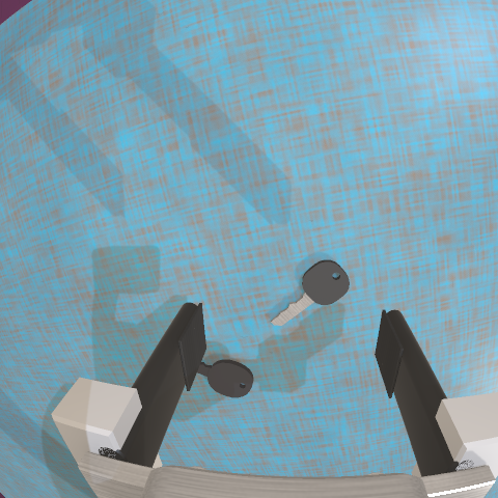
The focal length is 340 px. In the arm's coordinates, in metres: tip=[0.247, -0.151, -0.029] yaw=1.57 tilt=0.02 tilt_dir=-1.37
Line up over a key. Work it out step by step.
Key: pixel (316, 289)
Spot straight below the gripper: (294, 291)
Gap right in the image ≈ 0.012 m
Gap up in the image ≈ 0.003 m
Image right, in the arm's axes = (cos(yaw), sin(yaw)) = (cos(1.57), sin(1.57)) = (0.001, 1.000)
Image up, in the arm's axes = (-sin(yaw), cos(yaw)) = (-1.000, 0.001)
Move = gap right * image right + gap up * image up = 0.012 * (0.001, 1.000) + 0.003 * (-1.000, 0.001) = (-0.003, 0.012) m
Goal = tip + move = (0.247, -0.151) + (-0.003, 0.012) = (0.244, -0.139) m
Distance to move = sqrt((-0.003)^2 + 0.012^2) = 0.012 m
Lined up already (within 0.02 m)? 0.012 < 0.02, so yes
